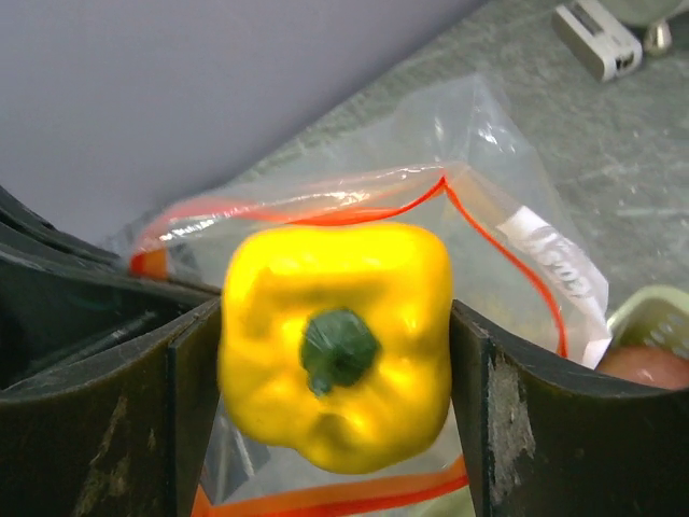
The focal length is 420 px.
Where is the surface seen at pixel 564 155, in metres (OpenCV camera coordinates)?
(0.200, -0.094, 0.396)

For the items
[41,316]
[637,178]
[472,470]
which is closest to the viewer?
[472,470]

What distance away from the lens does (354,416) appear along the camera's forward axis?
10.8cm

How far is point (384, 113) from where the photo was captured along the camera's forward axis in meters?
0.49

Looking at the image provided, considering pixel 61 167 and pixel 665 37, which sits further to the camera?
pixel 61 167

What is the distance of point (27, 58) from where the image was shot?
374 mm

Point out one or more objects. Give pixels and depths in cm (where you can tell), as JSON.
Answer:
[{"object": "clear zip-top bag", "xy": [490, 145]}, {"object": "yellow pepper", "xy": [335, 345], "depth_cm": 10.3}]

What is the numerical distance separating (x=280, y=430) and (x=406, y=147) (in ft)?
1.31

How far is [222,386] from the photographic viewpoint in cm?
11.4

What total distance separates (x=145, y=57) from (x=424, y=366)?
445 millimetres

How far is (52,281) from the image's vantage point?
0.13 metres

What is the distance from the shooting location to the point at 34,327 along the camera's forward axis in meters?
0.14

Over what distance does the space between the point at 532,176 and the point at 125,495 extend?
403mm

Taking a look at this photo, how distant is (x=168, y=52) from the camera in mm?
423

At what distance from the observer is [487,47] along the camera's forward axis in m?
0.49

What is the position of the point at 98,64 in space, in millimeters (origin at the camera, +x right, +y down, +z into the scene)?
(-244, -183, 402)

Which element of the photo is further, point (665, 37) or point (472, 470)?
point (665, 37)

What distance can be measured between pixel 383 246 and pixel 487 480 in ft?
0.19
